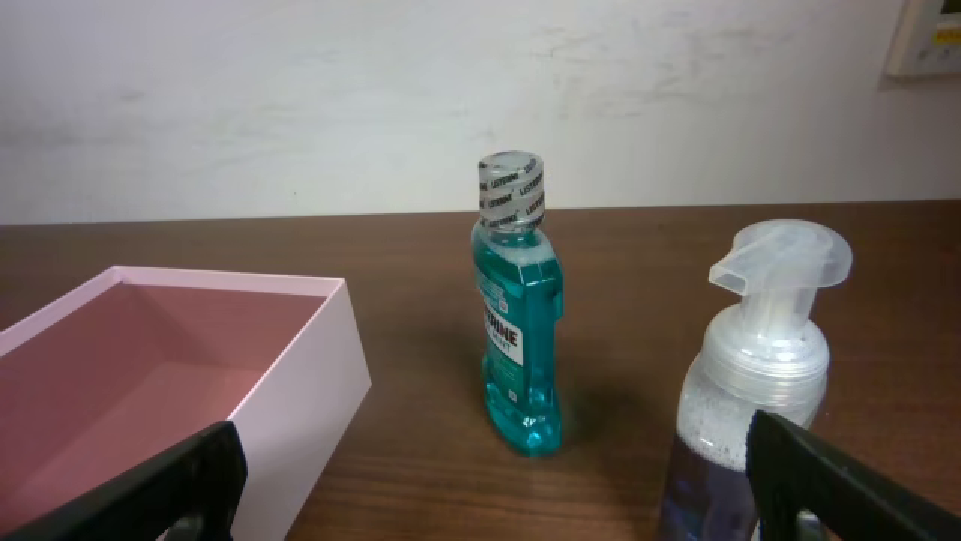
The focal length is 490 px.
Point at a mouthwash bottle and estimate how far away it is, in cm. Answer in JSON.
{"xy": [515, 260], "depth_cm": 23.8}
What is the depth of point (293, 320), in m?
0.34
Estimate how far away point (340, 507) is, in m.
0.28
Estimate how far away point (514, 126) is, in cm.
57.9
